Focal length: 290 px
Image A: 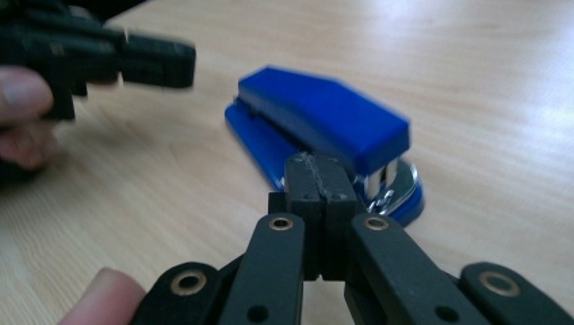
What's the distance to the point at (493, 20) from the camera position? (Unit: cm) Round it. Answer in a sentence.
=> The camera is 23 cm from the point at (493, 20).
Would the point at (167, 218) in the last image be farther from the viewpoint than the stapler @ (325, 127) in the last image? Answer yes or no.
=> Yes
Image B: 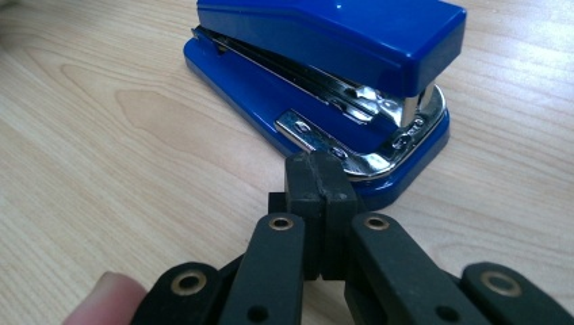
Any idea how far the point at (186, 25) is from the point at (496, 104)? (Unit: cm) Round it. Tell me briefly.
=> Best guess: 18 cm.
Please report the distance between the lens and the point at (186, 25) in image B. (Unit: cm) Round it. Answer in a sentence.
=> The point at (186, 25) in image B sits about 19 cm away.
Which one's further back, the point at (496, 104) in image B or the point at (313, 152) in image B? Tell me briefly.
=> the point at (496, 104) in image B
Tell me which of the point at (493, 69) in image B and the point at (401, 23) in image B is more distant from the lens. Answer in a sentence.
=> The point at (493, 69) in image B is further away.
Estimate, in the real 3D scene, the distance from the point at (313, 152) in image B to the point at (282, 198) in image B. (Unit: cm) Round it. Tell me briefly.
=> Close to 2 cm.
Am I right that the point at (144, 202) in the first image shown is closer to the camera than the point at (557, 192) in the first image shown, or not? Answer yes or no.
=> No
